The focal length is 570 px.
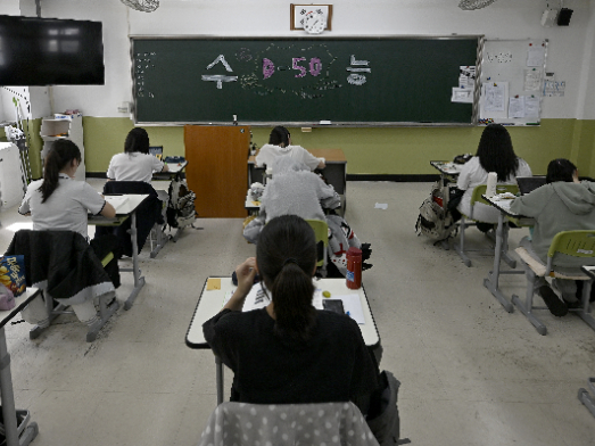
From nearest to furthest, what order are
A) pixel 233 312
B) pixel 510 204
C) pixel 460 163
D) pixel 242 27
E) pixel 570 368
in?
pixel 233 312, pixel 570 368, pixel 510 204, pixel 460 163, pixel 242 27

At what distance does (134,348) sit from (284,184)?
4.50 feet

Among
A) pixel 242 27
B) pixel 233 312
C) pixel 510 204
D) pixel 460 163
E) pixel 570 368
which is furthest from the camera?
pixel 242 27

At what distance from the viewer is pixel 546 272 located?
142 inches

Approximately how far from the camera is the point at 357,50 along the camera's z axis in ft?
25.1

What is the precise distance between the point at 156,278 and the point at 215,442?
3268mm

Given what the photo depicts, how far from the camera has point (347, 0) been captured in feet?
24.7

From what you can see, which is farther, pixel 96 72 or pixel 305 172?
pixel 96 72

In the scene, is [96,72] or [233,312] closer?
[233,312]

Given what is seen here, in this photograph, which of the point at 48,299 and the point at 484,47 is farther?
the point at 484,47

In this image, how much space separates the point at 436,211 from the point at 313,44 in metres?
3.40

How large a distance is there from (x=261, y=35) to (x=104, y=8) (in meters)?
2.14

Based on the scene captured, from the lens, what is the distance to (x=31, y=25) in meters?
6.25

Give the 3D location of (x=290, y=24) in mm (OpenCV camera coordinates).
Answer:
(-92, -2636, 7558)

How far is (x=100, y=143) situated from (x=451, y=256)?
17.6 ft

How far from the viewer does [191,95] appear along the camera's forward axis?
7.75 m

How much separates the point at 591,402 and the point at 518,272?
1.71m

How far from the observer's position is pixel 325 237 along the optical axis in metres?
3.60

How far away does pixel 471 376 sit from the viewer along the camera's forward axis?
10.5ft

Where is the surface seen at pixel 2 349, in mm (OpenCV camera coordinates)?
(-1210, 521, 2322)

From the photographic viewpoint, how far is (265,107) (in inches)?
309

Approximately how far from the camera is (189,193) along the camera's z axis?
5.60 metres

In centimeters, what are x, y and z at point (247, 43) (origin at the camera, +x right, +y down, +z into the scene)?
(-67, -239, 760)
